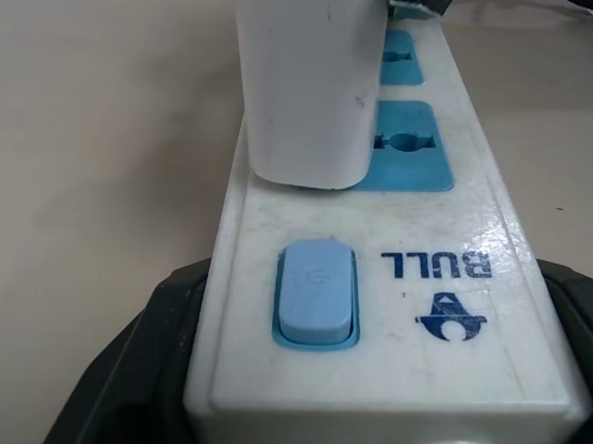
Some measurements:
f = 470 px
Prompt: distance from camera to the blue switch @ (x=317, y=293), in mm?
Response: about 71 millimetres

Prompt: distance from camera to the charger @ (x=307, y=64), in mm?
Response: about 70 millimetres

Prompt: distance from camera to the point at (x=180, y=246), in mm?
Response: about 113 millimetres

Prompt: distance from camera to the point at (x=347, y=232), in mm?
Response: about 84 millimetres

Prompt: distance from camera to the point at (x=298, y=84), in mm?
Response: about 73 millimetres

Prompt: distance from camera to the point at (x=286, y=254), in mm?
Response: about 77 millimetres

